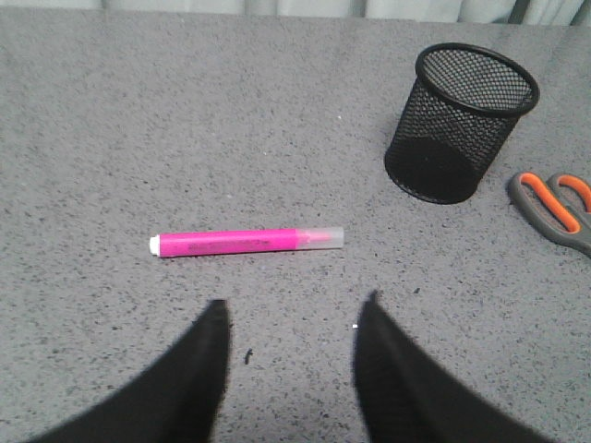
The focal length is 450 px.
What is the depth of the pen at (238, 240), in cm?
30.8
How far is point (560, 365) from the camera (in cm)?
29.3
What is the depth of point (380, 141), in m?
0.419
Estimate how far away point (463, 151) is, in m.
0.335
